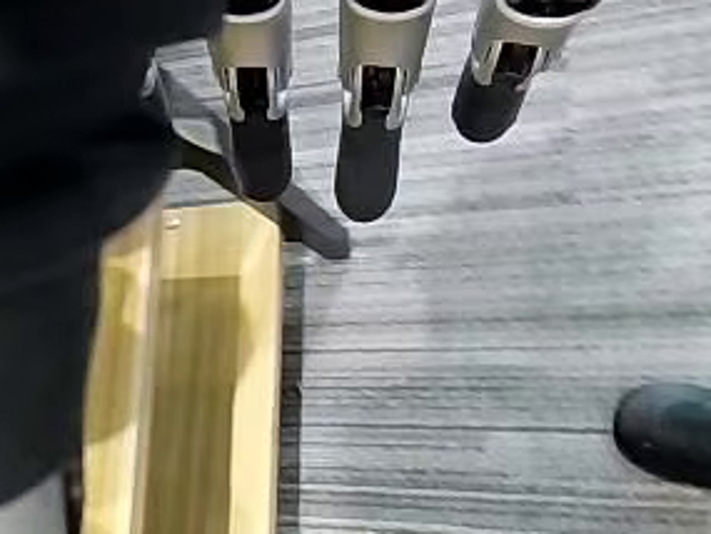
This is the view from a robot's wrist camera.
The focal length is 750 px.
the spot at pixel (x=445, y=158) observed depth	614 millimetres
point-to-point distance the spot at pixel (x=552, y=203)–the spot at pixel (x=557, y=348)	109 millimetres
farther from camera (the spot at pixel (x=522, y=18) vs the spot at pixel (x=490, y=340))	the spot at pixel (x=490, y=340)
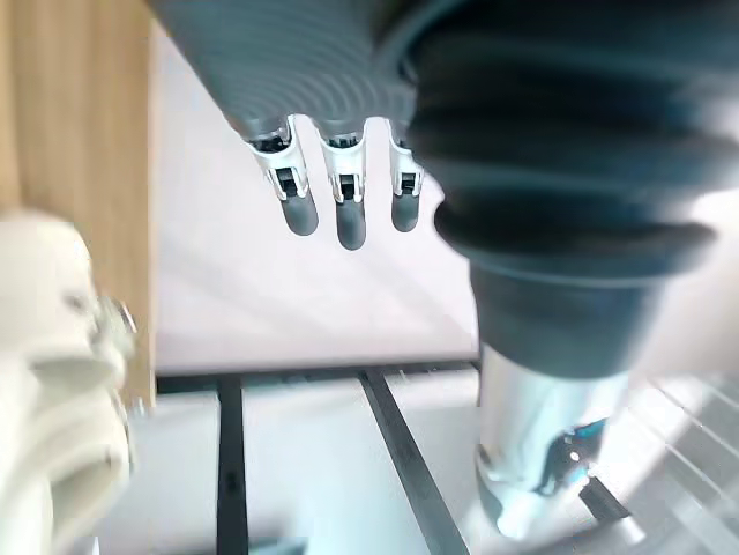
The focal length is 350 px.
the spot at pixel (x=291, y=113) observed depth	81 millimetres
point-to-point distance the spot at pixel (x=42, y=102)–the spot at pixel (x=547, y=352)	252 millimetres
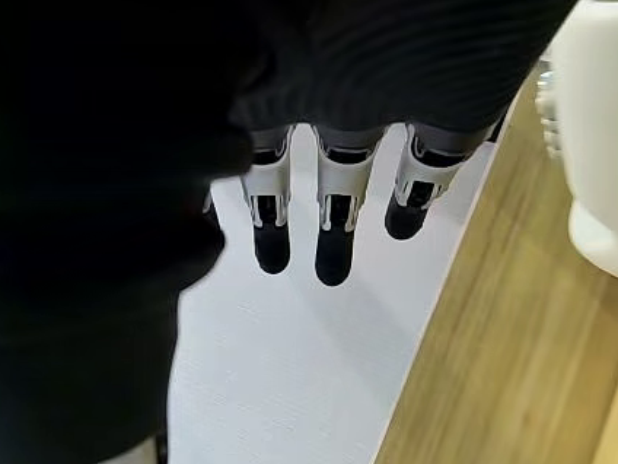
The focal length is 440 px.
the spot at pixel (x=542, y=279) observed depth	176 millimetres
point-to-point distance the spot at pixel (x=184, y=406)–the spot at pixel (x=424, y=415)	150 millimetres
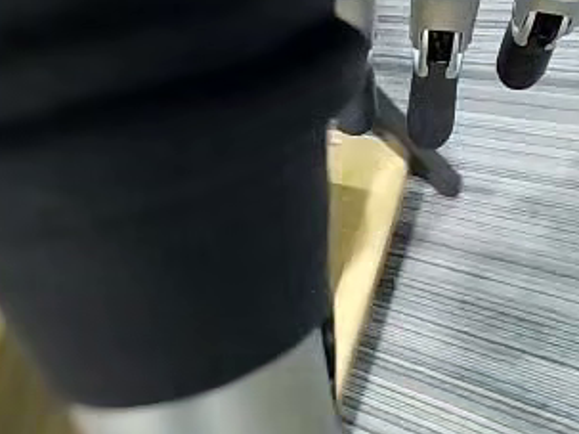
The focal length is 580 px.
the spot at pixel (x=106, y=4) observed depth	41 millimetres
point-to-point distance the spot at pixel (x=547, y=12)–the spot at pixel (x=539, y=52)	28 millimetres
